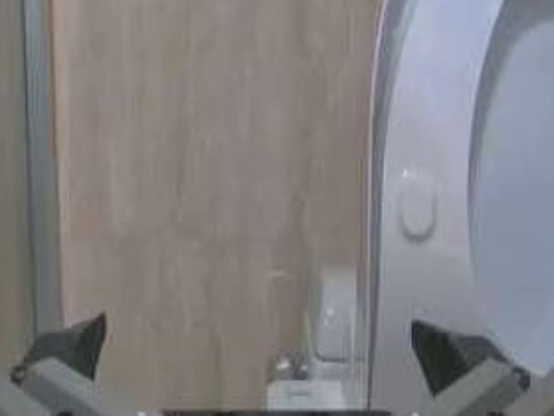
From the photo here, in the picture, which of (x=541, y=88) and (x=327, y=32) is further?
(x=327, y=32)

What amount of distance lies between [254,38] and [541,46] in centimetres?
40.3

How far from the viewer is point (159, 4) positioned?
91.9cm

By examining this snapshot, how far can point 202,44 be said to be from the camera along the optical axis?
0.93m

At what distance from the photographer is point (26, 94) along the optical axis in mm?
886

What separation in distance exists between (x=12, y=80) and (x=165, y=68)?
214 millimetres

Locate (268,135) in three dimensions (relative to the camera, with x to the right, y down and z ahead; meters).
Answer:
(-0.017, -0.081, 0.948)

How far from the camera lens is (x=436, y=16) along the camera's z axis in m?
0.65

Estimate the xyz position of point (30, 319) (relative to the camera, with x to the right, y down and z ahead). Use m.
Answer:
(-0.363, 0.122, 0.928)

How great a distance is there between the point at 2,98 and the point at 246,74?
341 millimetres

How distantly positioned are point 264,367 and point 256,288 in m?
0.09

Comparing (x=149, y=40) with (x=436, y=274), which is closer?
(x=436, y=274)

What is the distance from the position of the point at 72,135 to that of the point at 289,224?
1.117 ft

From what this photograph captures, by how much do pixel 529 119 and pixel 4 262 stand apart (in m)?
0.68

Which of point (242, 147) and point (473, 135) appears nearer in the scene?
point (473, 135)

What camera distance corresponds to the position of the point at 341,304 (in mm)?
836

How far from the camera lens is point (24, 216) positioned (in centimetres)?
90.2

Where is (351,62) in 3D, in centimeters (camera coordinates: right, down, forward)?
(10.6, -16.2, 94.4)

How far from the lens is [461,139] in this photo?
0.64m

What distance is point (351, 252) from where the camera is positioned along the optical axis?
0.98 meters

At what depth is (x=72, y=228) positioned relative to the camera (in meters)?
0.95
